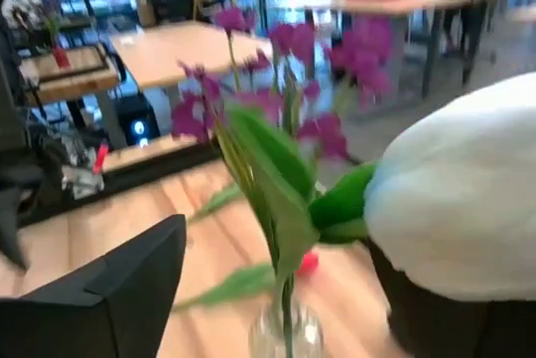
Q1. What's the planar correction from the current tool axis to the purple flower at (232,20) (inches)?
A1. 1.0 inches to the left, 3.0 inches up

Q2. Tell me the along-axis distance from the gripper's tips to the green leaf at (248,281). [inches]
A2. approx. 8.4 inches

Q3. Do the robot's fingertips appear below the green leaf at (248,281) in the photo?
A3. no

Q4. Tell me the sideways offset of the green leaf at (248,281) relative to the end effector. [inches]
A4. 0.7 inches to the left

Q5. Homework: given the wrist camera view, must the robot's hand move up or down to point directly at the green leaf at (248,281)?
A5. down

